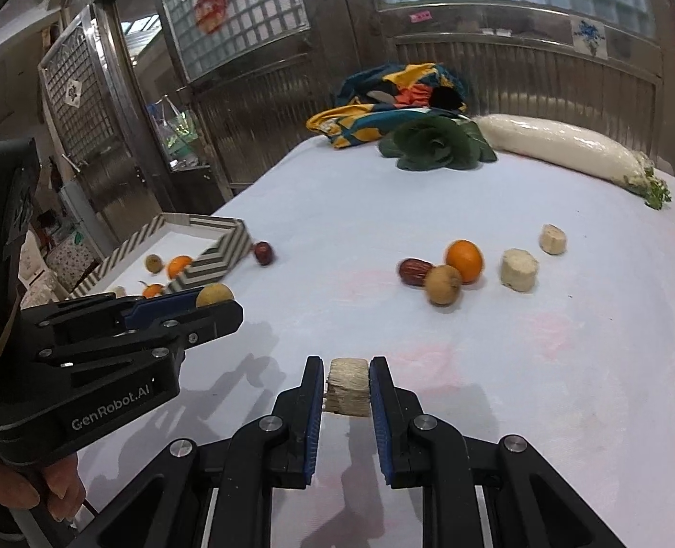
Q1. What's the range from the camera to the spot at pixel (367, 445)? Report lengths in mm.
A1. About 140 millimeters.

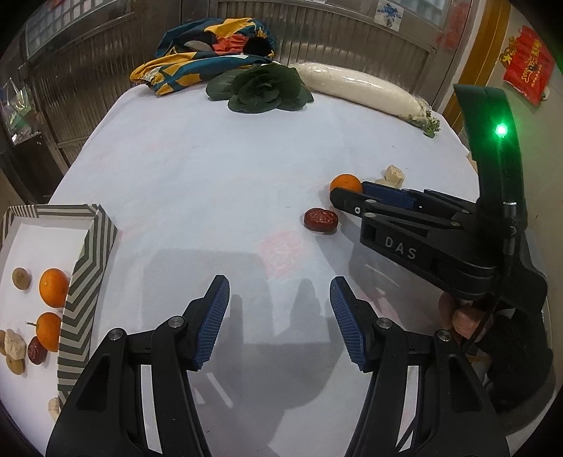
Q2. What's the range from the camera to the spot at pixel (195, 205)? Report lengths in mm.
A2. About 184 millimeters.

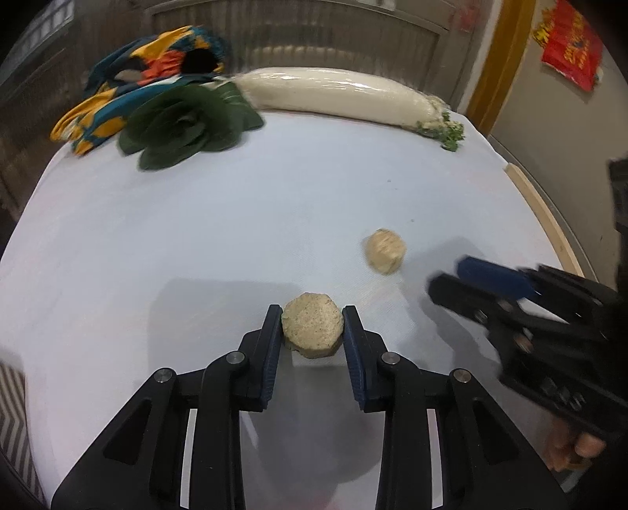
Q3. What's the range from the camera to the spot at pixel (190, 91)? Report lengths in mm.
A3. About 170 millimeters.

